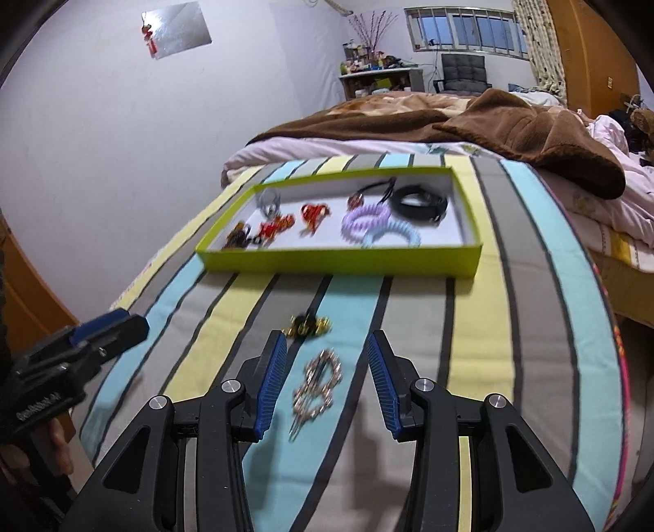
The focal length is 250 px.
Measured from the camera, the spot at pixel 487,361 is 12.9 cm away.
Measured from the camera, the closer of the spot at pixel 337,145 and the spot at pixel 304,404 is the spot at pixel 304,404.
The spot at pixel 245,302 sits 22.1 cm from the camera.
Of the spot at pixel 209,406 and the spot at pixel 406,206, the camera is closer to the spot at pixel 209,406.
The z-distance from the camera to the spot at pixel 164,358 is 19.3 cm.
